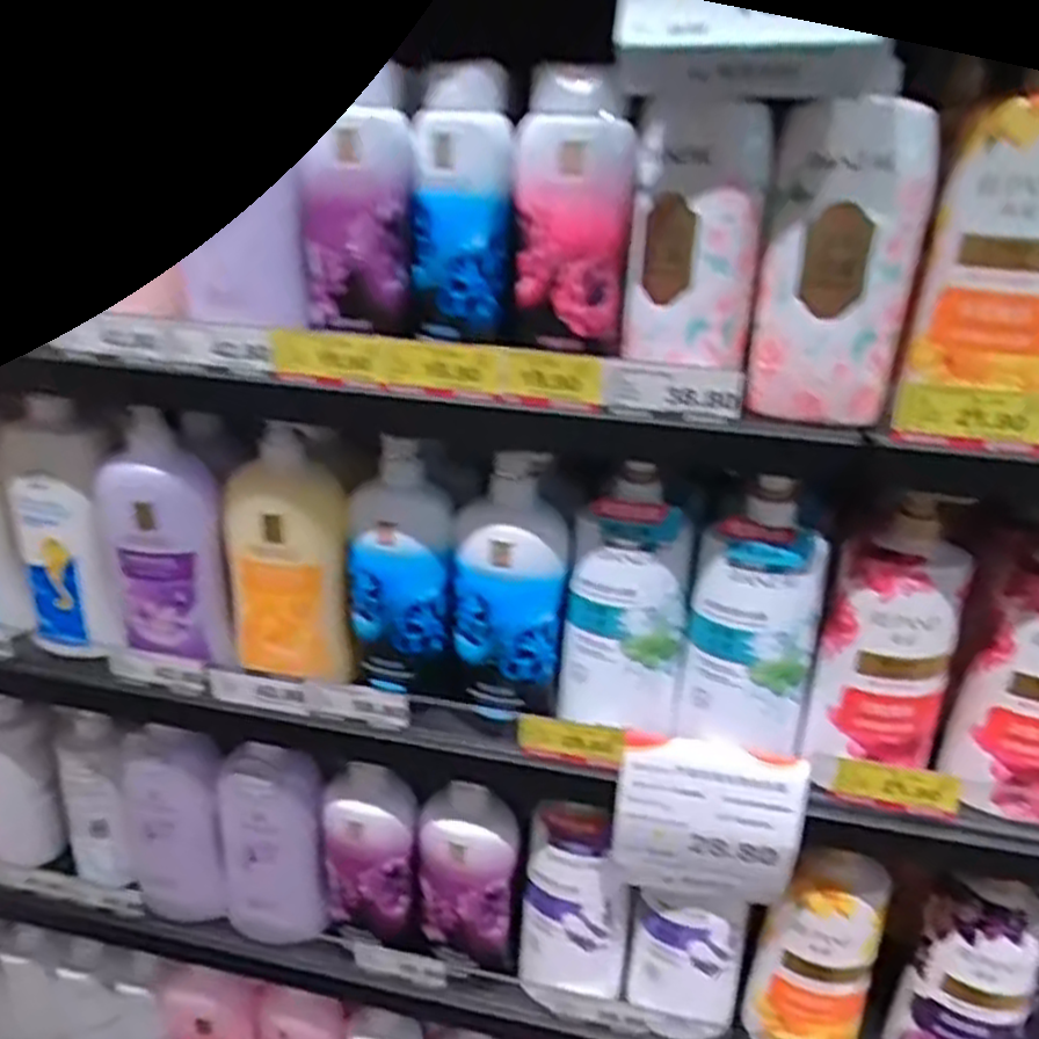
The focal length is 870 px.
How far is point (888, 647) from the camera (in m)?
0.616
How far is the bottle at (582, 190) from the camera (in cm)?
58.6
